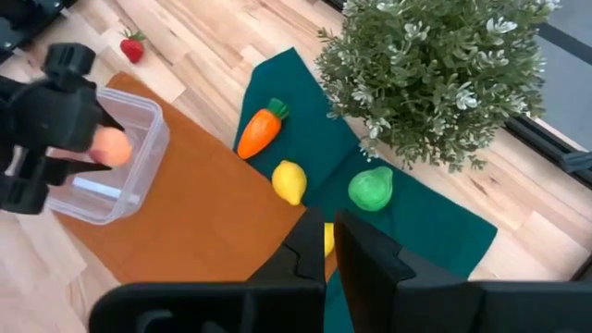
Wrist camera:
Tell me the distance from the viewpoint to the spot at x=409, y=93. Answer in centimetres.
26.1 centimetres
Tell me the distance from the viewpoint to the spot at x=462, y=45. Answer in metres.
0.216 metres
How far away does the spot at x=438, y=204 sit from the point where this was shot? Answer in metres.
0.371 metres
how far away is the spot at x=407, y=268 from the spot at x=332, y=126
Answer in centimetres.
36.0 centimetres
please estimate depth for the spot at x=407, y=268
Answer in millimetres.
63 millimetres
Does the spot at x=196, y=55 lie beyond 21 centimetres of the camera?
yep
